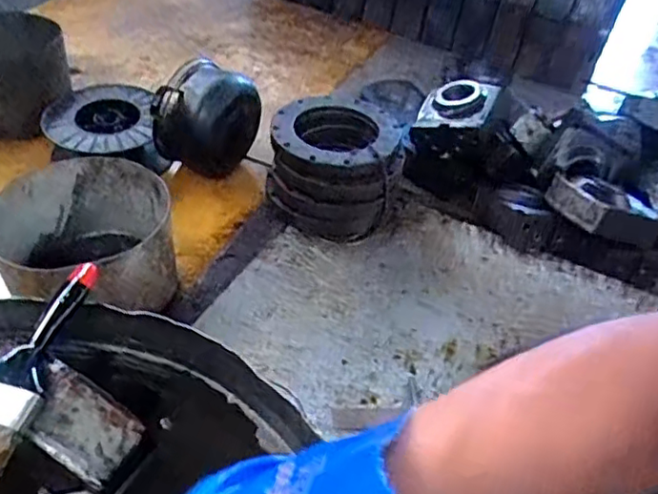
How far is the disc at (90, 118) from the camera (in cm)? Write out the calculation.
Opposite edges: (40, 121), (152, 120)
Physical span ≈ 24.1 cm
Apparent span = √((152 - 40)² + (121 - 120)²) = 112 px
Focal length ≈ 620 px
Distance = focal length × physical span / apparent span = 620 × 24.1 / 112 = 133.4 cm
